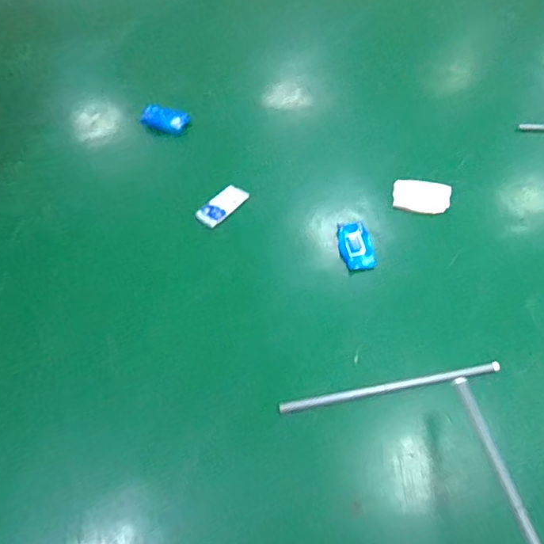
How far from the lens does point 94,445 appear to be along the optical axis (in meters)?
1.590

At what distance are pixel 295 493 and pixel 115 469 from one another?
21.12 inches

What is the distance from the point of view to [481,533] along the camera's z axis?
1392 mm

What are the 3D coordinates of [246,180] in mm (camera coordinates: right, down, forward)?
(-95, -415, 2214)

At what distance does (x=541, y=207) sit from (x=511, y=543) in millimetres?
1352

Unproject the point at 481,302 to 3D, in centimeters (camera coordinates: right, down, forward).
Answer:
(79.4, 11.4, 173.8)

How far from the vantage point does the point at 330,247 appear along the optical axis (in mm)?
1973

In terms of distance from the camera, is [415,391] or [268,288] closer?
[415,391]

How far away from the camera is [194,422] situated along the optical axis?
65.16 inches

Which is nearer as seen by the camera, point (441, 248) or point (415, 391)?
point (415, 391)

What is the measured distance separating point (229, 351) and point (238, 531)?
0.548 m

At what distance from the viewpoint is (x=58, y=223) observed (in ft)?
7.408

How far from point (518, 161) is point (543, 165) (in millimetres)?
108

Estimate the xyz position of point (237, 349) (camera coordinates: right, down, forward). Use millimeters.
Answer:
(-100, 263, 1738)

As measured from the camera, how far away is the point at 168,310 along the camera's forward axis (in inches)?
73.67

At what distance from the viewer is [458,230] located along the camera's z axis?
2066mm

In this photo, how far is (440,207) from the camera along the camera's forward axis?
6.441ft

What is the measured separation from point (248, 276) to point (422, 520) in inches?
41.20

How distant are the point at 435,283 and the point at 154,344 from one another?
1.045m

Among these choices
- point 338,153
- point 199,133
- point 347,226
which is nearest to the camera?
point 347,226

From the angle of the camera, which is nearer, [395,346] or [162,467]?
[162,467]

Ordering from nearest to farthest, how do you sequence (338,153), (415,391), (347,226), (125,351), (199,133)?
(415,391), (125,351), (347,226), (338,153), (199,133)

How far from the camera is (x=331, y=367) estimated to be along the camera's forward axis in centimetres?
178.4
